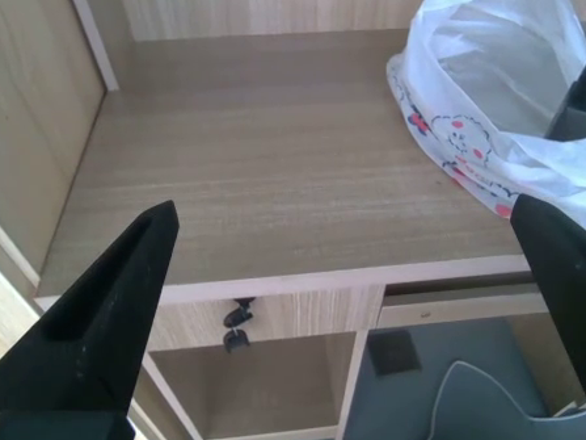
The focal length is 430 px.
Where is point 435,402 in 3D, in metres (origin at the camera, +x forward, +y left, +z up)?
(0.959, -0.325, -0.416)

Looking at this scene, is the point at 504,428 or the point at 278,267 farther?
the point at 504,428

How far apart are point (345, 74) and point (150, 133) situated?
0.863 feet

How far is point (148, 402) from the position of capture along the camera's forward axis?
60.3 cm

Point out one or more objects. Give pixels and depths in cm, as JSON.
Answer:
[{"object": "bag", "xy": [475, 66], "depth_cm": 56.4}]

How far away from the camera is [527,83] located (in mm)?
523

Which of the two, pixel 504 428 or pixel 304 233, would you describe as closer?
pixel 304 233

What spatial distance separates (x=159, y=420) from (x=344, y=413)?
309 millimetres

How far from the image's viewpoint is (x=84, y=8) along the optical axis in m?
0.484

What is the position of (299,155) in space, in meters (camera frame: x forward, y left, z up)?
(0.468, -0.007, 0.068)

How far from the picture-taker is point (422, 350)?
1.040 m

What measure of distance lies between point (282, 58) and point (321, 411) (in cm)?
63.1

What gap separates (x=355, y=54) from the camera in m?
0.613

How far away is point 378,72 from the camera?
0.579 m

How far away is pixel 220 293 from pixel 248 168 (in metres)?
0.145

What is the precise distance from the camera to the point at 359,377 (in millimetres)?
997

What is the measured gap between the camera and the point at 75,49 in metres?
0.479

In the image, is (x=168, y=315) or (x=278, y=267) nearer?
(x=278, y=267)
